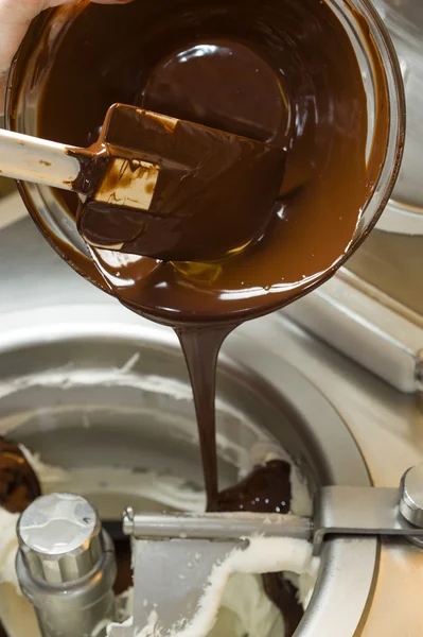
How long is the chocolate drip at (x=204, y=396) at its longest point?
10 cm
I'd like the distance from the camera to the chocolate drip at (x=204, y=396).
68 cm
